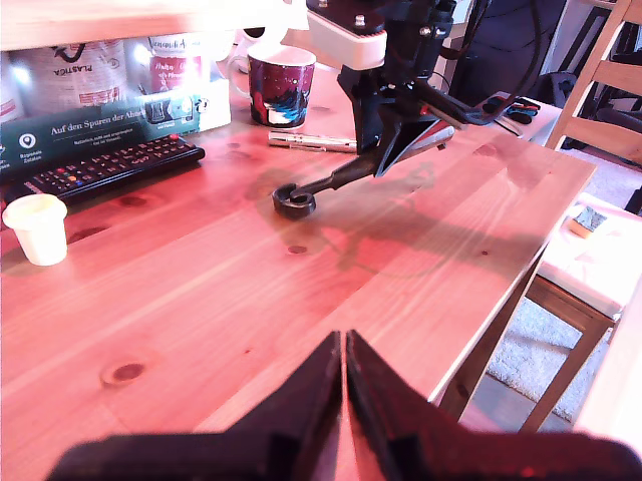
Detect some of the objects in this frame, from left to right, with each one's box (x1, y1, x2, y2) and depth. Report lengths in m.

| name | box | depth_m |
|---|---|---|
| white plastic container | [0, 52, 23, 123] | 0.388 |
| white plastic container | [2, 194, 67, 266] | 0.304 |
| black remote control | [5, 134, 205, 204] | 0.382 |
| white plastic container | [12, 40, 127, 115] | 0.404 |
| white plastic container | [149, 33, 211, 93] | 0.479 |
| colorful galaxy mug | [228, 43, 316, 128] | 0.534 |
| silver pen | [268, 130, 357, 153] | 0.529 |
| wooden chair | [522, 0, 642, 432] | 0.739 |
| sponge | [569, 206, 607, 238] | 0.909 |

